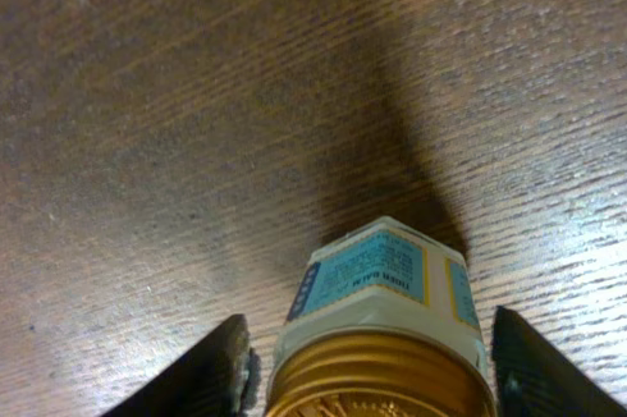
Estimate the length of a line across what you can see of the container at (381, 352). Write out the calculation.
Physical span ≈ 3.8 cm
Edges: (287, 317), (477, 316)
Span in pixels = √((477 − 287)² + (317 − 316)²) = 190 px
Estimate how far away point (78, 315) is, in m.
0.130
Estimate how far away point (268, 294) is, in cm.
11.9
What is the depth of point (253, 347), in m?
0.127
